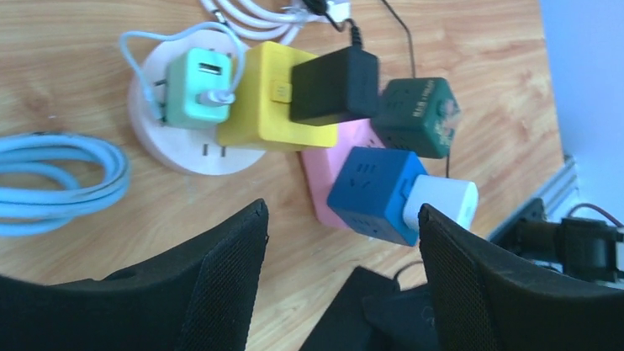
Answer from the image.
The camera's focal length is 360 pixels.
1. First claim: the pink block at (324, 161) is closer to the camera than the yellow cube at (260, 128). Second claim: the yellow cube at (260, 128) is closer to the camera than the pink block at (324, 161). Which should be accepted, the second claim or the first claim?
the second claim
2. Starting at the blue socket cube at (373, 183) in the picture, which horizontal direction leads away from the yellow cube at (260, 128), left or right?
right
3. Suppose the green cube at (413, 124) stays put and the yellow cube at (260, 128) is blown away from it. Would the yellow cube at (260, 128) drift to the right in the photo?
no
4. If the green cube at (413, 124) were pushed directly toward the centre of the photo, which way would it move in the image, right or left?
left
